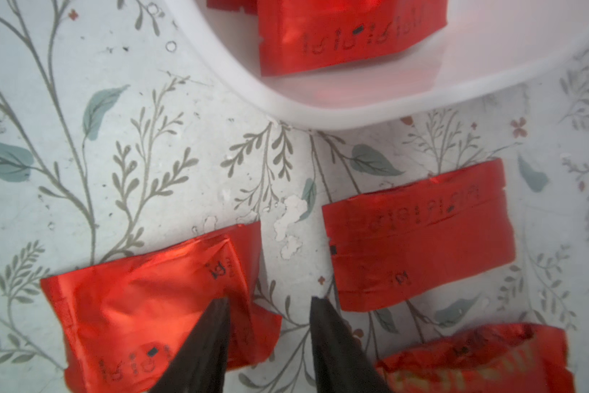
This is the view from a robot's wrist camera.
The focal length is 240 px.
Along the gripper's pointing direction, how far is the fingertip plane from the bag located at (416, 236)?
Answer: 0.03 m
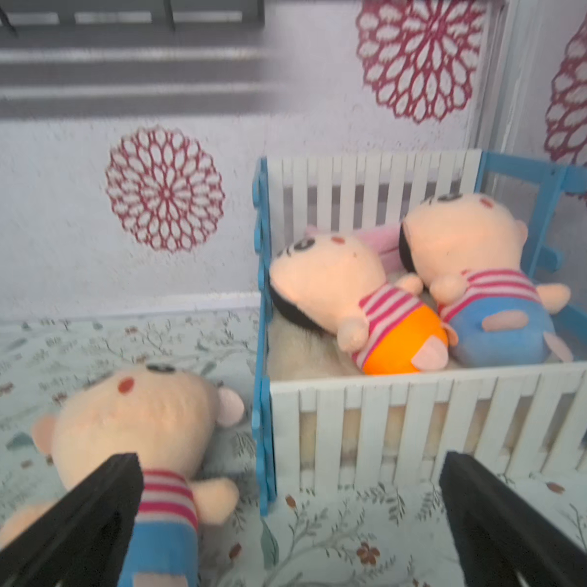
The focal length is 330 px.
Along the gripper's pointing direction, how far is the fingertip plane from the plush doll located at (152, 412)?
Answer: 0.10 m
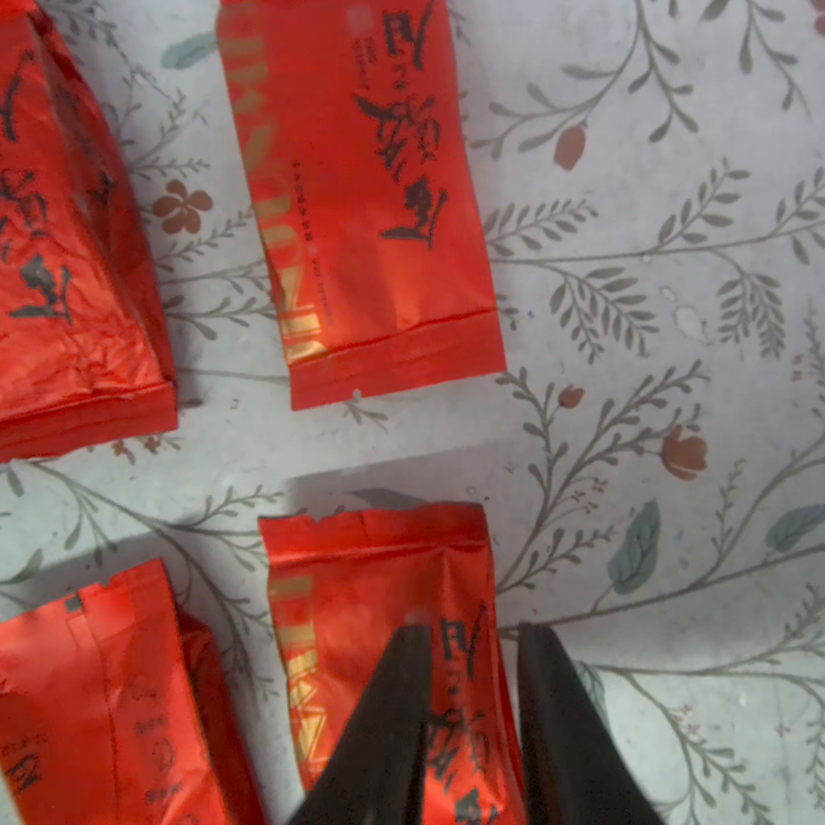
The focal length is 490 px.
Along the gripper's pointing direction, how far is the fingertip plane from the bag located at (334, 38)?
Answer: 0.07 m
